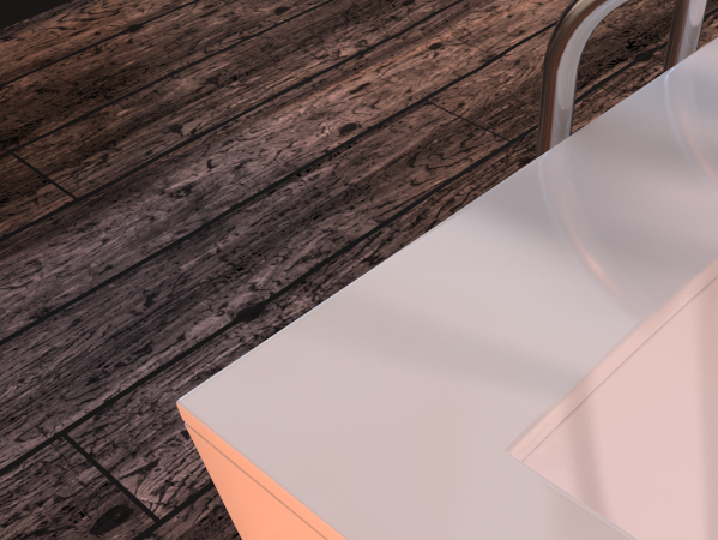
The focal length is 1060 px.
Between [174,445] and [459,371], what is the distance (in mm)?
920

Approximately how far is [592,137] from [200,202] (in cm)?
116

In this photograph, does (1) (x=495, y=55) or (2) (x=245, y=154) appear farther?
(1) (x=495, y=55)

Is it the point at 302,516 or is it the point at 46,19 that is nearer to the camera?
the point at 302,516

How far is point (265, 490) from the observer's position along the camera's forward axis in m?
0.52

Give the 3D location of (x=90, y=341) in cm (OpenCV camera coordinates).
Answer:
(-38, 10, 155)

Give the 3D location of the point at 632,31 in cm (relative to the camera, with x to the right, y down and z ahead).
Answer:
(55, -48, 210)

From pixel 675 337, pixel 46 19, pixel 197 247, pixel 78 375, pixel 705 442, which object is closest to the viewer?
pixel 675 337

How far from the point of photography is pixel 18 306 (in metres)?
1.61

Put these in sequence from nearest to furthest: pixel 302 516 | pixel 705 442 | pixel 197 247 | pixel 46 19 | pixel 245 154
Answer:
pixel 302 516 < pixel 705 442 < pixel 197 247 < pixel 245 154 < pixel 46 19

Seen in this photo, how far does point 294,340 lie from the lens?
569mm

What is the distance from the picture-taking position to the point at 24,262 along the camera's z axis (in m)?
1.68

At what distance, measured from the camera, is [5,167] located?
187 centimetres

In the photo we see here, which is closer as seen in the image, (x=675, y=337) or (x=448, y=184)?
(x=675, y=337)

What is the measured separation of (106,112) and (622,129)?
1456mm

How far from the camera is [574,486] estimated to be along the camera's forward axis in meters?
0.57

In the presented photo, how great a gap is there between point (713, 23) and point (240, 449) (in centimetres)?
186

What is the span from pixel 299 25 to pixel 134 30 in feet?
1.11

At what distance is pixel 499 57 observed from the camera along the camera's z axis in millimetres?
2055

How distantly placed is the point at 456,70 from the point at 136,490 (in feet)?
3.44

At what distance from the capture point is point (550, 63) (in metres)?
0.67

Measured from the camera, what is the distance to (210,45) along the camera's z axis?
84.6 inches

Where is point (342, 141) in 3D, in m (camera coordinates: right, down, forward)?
(-0.03, -0.23, 1.87)
